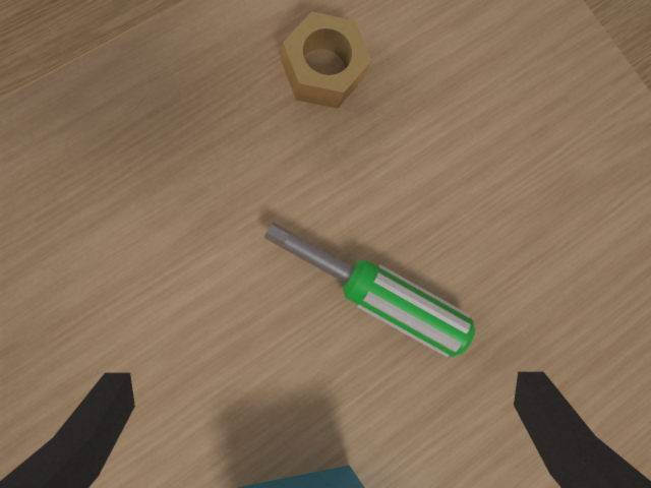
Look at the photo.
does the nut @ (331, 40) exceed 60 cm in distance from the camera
no

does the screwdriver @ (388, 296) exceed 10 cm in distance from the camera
yes

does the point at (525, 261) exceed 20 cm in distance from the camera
yes

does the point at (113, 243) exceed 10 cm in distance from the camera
yes

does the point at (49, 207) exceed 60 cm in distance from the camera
no

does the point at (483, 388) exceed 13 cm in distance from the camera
yes

